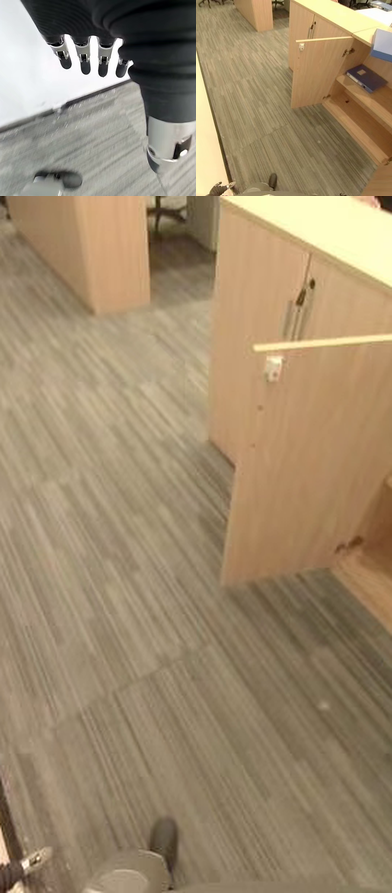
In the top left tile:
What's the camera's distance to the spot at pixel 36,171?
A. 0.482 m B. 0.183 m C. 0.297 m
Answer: A. 0.482 m
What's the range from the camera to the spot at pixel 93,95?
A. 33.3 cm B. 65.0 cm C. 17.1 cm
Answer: B. 65.0 cm
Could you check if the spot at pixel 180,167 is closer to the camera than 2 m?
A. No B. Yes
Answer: B. Yes
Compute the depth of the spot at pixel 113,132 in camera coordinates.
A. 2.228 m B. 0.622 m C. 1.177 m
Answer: B. 0.622 m
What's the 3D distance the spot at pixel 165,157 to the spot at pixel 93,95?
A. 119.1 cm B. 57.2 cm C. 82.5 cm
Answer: B. 57.2 cm
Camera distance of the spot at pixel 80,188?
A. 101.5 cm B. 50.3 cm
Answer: B. 50.3 cm
